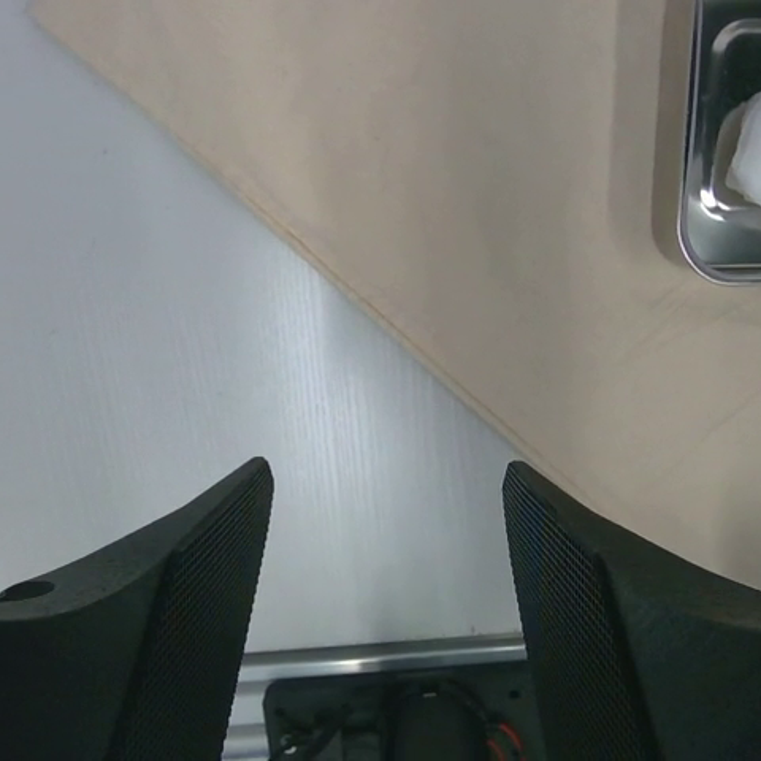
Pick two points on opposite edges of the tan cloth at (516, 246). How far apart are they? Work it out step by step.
Physical size ≈ 19.9 cm
Opposite edges: (419, 355), (686, 56)
Size in the image = sqrt((686 - 419)^2 + (355 - 56)^2) = 401 px
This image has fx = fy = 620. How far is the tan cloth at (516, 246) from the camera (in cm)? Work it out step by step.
Depth = focal length * physical size / size in the image = 620 * 19.9 / 401 = 30.8 cm
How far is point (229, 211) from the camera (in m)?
0.32
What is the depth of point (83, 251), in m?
0.32
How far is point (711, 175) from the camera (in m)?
0.31
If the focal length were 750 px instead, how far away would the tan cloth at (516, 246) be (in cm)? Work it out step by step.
Depth = focal length * physical size / size in the image = 750 * 19.9 / 401 = 37.2 cm
